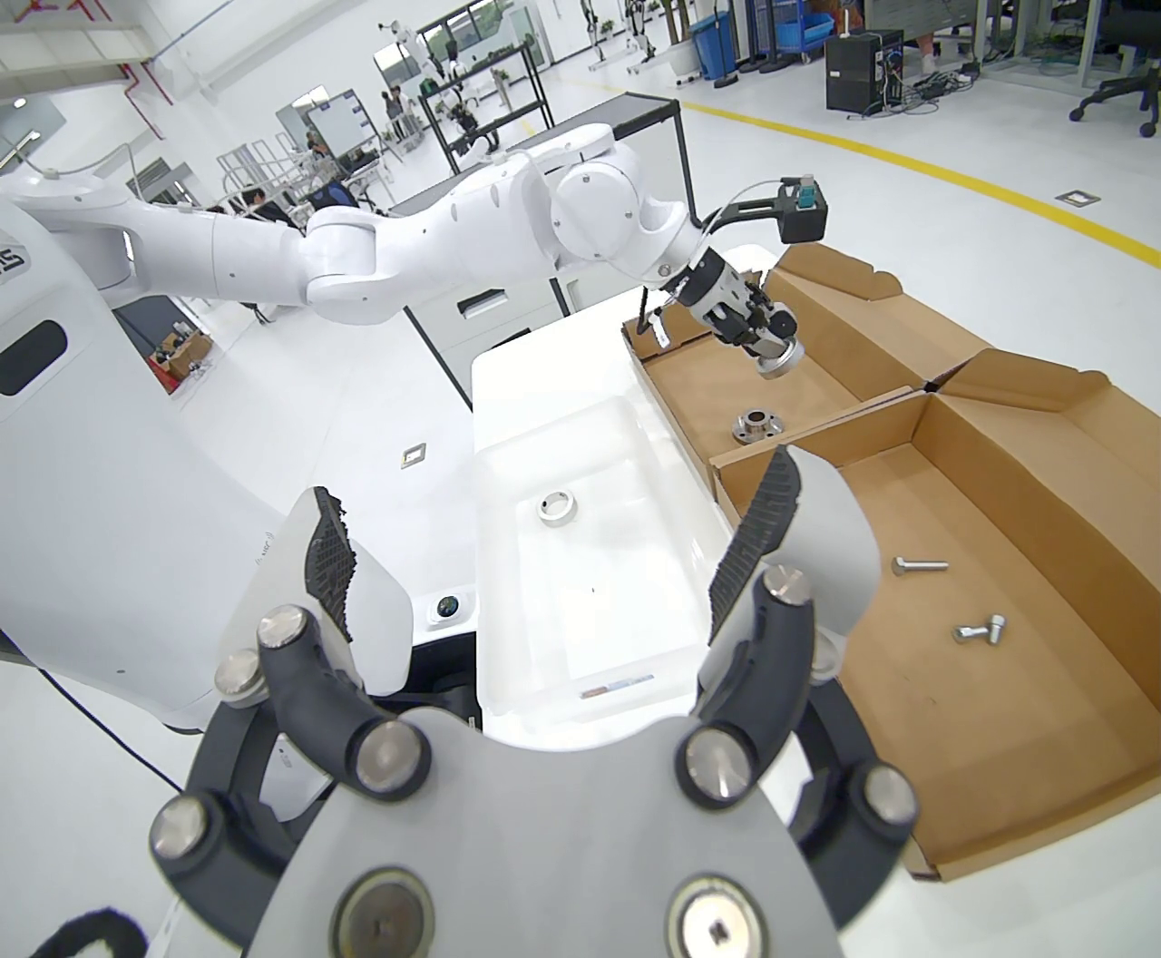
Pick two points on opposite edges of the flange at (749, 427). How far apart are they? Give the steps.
Actual size ≈ 5.7 cm
Endpoints: (732, 433), (779, 417)
Apparent size = √((779 − 732)² + (433 − 417)²) = 50 px
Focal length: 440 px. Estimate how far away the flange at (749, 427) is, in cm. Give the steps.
Distance from the camera = focal length × actual size ÷ apparent size = 440 × 5.7 ÷ 50 = 50.2 cm
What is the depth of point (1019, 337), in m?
1.270
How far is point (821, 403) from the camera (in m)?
0.509
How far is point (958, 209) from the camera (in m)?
1.780
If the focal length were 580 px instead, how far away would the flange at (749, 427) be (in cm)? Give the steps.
Distance from the camera = focal length × actual size ÷ apparent size = 580 × 5.7 ÷ 50 = 66.1 cm
